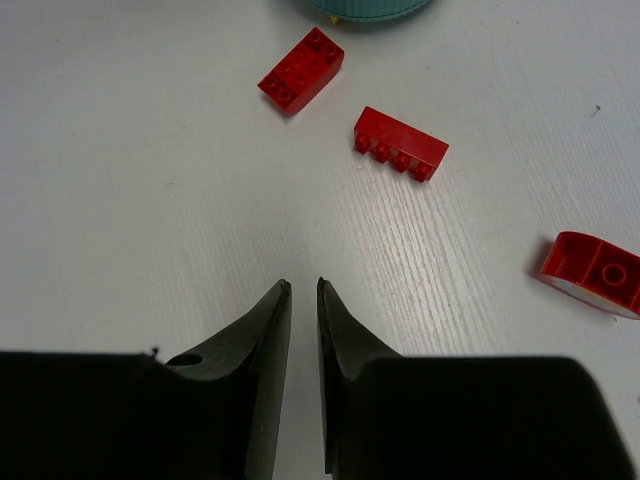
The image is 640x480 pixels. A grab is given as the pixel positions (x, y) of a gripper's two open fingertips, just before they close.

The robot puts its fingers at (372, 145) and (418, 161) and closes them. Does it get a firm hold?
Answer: No

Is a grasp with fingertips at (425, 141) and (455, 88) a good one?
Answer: No

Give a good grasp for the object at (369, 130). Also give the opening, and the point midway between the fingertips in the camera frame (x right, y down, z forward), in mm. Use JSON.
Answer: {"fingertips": [[360, 177], [433, 122]], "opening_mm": 67, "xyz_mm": [57, -71, 290]}

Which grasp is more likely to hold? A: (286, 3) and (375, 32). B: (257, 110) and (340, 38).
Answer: B

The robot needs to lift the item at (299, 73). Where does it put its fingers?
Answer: [[280, 56], [327, 100]]

